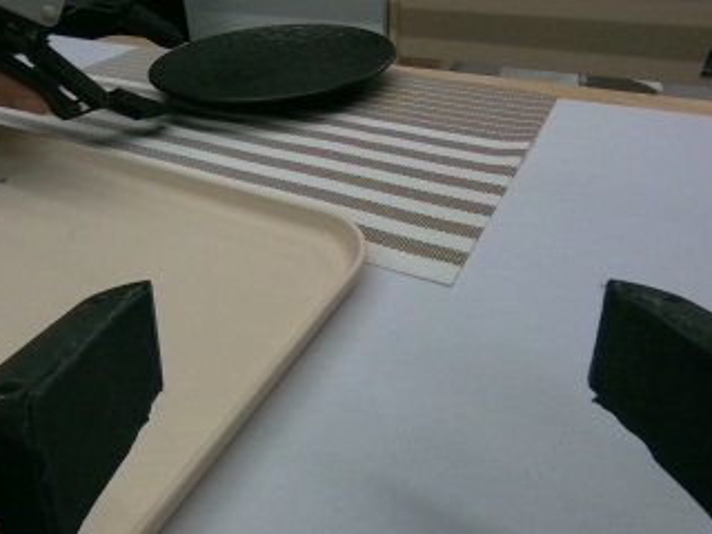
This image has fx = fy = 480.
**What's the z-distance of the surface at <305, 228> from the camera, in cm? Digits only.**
23.9

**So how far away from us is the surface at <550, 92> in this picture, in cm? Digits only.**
43.7

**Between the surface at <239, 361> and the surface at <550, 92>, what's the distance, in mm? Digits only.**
388

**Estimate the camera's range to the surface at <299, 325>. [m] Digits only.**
0.191

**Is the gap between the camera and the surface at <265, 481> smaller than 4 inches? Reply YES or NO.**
NO

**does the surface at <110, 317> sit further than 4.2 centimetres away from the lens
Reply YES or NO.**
YES

